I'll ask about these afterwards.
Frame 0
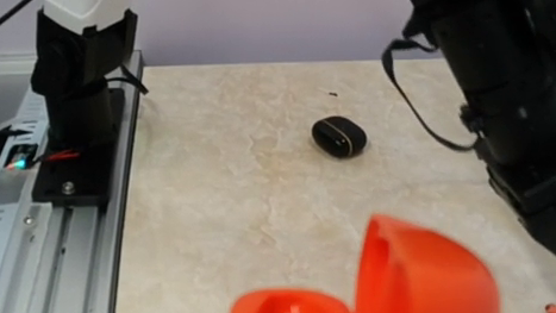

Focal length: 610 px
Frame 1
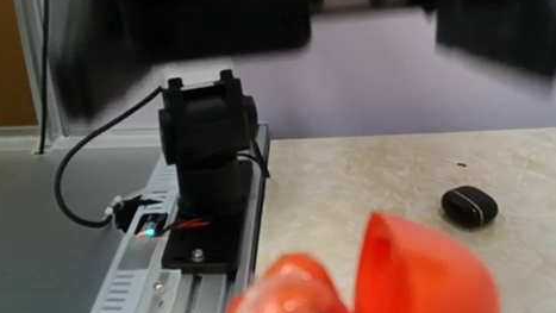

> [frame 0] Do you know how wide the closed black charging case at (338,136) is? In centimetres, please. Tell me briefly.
Around 5.4 cm across.
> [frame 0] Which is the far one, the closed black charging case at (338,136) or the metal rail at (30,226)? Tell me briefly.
The closed black charging case.
